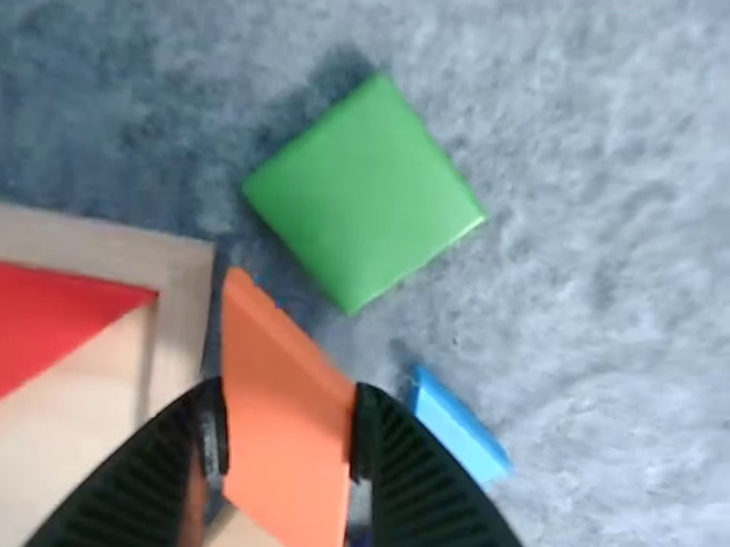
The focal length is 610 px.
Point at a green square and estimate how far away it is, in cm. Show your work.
Position in the image: (365, 213)
Opposite edges: (292, 251), (436, 142)
Span in the image = sqrt((436 - 292)^2 + (251 - 142)^2) = 181 px
Real span ≈ 3.5 cm
Distance = focal length * real span / span in the image = 610 * 3.5 / 181 = 11.8 cm
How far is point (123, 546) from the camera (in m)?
0.081
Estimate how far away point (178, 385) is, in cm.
13.6
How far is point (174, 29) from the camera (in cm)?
11.8
